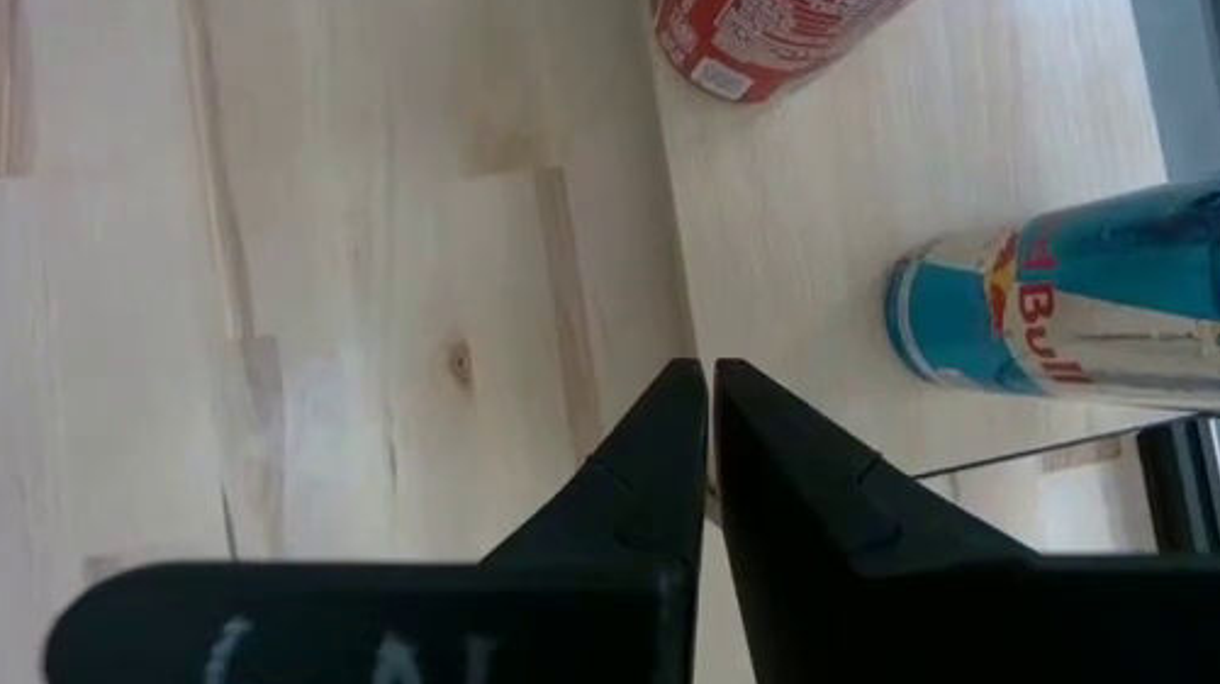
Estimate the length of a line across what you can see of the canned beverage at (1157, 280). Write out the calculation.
Actual span ≈ 4.8 cm
Edges: (1157, 188), (1157, 405)
Apparent span = 405 - 188 = 217 px
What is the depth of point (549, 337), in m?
0.293
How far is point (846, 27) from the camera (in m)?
0.198
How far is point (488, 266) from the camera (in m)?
0.291
